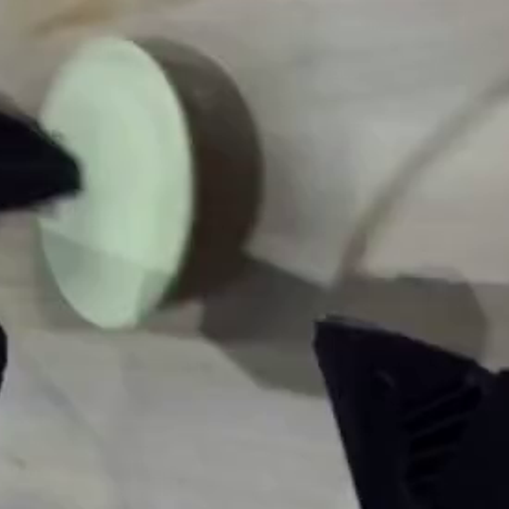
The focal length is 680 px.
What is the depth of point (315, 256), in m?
0.26
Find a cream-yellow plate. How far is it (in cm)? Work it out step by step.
Location: (117, 228)
Edges: (117, 39), (117, 326)
Size in pixels = 326 - 39 = 287 px
Actual size: about 11.4 cm
Depth = focal length * actual size / size in pixels = 680 * 11.4 / 287 = 27.0 cm
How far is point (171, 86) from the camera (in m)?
0.24
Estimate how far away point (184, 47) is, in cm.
27.4
